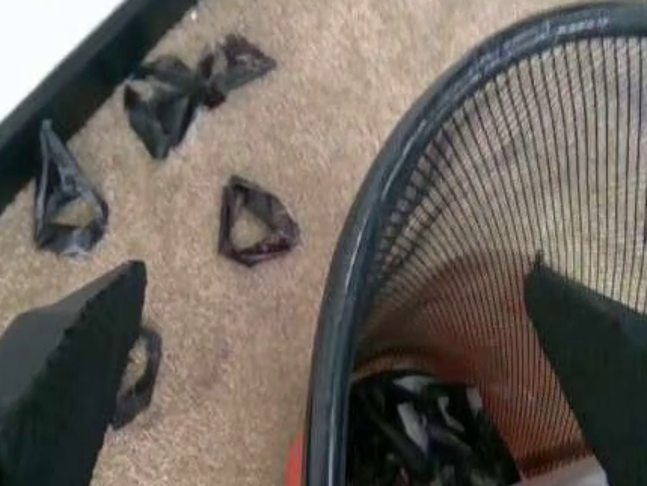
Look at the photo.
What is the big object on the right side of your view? It is a dark mesh wastebasket.
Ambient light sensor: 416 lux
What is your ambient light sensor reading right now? 416 lux
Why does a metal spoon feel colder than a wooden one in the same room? Metal conducts heat away from your hand faster than wood does.
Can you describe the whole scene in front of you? I'm looking down at a beige carpet with several crumpled loops of black plastic scattered on it. A dark mesh bin on the right has more black plastic inside, and a reddish area shows through its lower part. A black strip with a white area beyond it crosses the top left corner, and dark gripper fingers come in from both sides.
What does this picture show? It shows a dark mesh bin beside several crumpled pieces of black plastic on a beige carpet, with dark gripper fingers at the edges.
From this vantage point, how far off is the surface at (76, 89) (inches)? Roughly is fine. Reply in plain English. Somewhere near 14 inches.
